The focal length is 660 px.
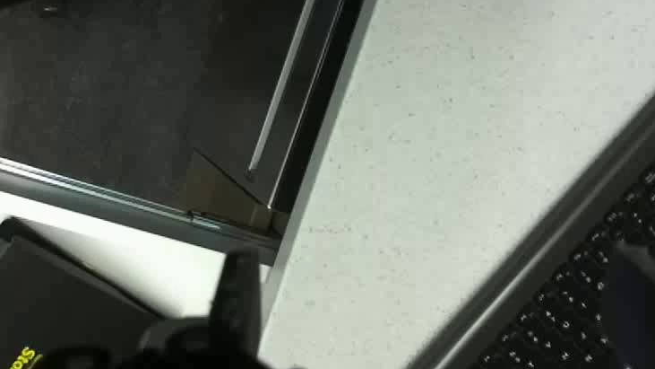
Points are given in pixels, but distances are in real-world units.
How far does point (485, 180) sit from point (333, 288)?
0.13m

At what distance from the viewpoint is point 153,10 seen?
47.72 inches

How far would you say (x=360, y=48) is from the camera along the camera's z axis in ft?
1.38

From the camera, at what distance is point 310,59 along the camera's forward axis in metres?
0.49

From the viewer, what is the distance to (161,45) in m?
1.23

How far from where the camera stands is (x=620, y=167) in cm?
47.5

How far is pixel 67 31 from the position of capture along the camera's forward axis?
3.851 feet

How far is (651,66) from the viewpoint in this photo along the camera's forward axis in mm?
487

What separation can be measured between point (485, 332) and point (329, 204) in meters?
0.15

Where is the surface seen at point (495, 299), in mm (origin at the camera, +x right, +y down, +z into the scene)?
(119, 82, 470)

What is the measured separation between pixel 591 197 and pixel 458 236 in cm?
10.0

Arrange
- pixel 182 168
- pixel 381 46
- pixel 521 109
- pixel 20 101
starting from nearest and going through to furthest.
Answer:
pixel 381 46
pixel 521 109
pixel 20 101
pixel 182 168

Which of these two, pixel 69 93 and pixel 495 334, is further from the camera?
pixel 69 93

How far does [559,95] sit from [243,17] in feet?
2.94

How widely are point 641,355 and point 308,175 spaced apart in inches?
12.10

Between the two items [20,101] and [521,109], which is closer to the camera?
[521,109]

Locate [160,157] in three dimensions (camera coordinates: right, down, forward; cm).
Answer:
(-32.1, -5.2, 125.3)

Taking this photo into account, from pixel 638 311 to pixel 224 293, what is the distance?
91mm

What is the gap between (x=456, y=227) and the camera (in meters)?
0.46

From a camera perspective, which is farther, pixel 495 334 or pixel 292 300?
pixel 495 334

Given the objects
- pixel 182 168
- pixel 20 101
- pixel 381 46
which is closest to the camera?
pixel 381 46

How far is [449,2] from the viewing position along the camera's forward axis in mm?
433

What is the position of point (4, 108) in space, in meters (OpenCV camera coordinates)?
(-0.577, -0.136, 1.158)
